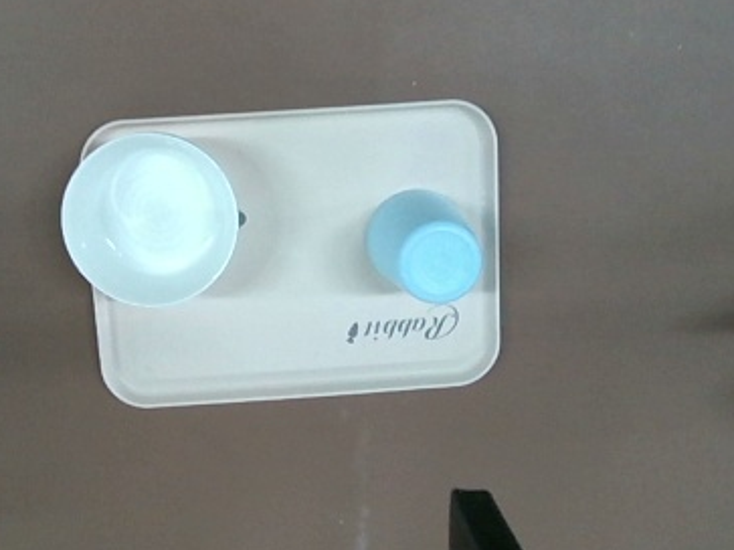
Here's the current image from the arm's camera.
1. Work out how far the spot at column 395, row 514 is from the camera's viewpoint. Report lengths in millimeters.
657 mm
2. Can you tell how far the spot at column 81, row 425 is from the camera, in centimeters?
60.0 cm
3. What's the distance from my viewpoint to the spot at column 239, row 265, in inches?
23.1 in
